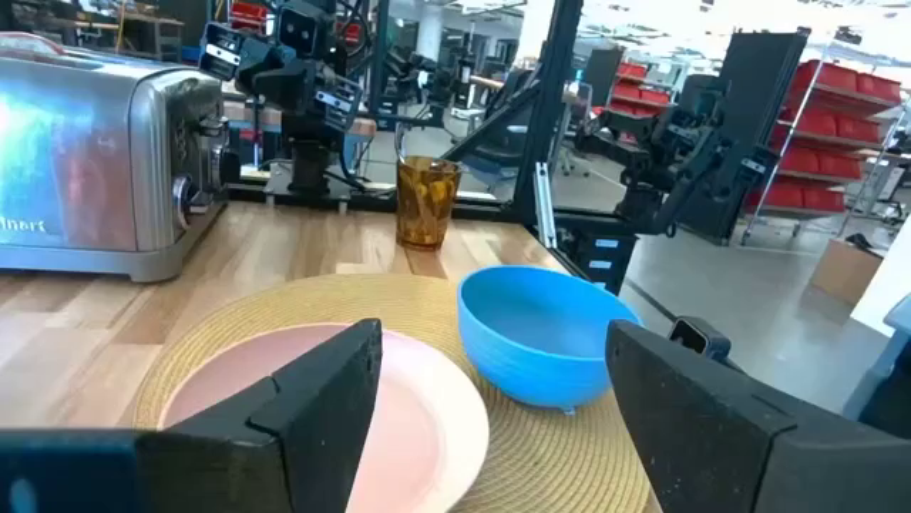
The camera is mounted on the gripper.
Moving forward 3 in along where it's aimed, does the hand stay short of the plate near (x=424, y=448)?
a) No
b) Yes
b

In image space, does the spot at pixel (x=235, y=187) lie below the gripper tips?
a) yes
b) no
b

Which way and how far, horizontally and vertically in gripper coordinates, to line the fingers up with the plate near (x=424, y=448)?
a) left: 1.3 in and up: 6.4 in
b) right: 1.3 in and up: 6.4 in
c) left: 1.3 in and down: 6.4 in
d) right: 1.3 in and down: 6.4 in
c

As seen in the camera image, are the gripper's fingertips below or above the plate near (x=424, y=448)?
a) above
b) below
a

